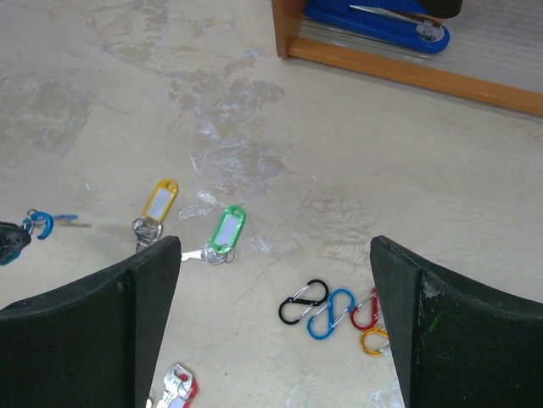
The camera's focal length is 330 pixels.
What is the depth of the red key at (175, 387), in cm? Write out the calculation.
Actual size ~ 3.1 cm
Edges: (164, 384), (196, 395)
Size in the image = sqrt((196 - 164)**2 + (395 - 384)**2) = 34 px
Depth = focal length * actual size / size in the image = 330 * 3.1 / 34 = 30.1 cm
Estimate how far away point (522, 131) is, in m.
0.326
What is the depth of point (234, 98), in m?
0.356
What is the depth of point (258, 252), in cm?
31.6
